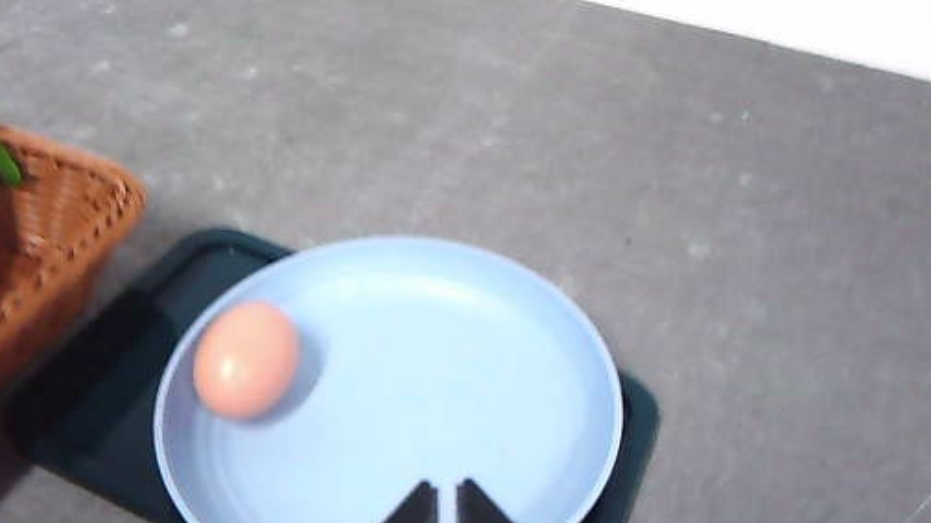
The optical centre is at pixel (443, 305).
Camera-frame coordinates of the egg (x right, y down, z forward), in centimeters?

(-8.3, 2.0, 35.8)

